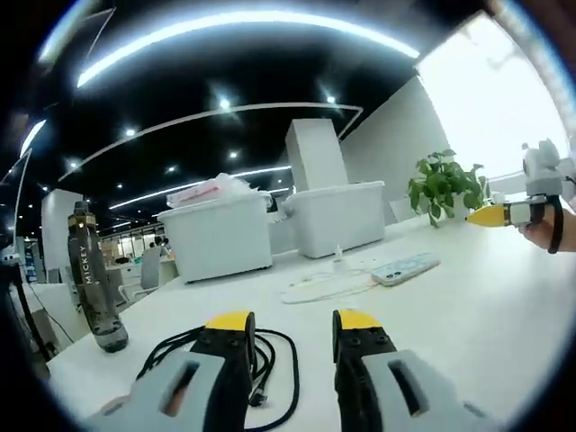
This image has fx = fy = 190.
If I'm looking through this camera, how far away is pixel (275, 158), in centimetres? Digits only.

484.1

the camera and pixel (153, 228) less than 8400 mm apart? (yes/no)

yes

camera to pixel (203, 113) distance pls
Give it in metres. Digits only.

2.270

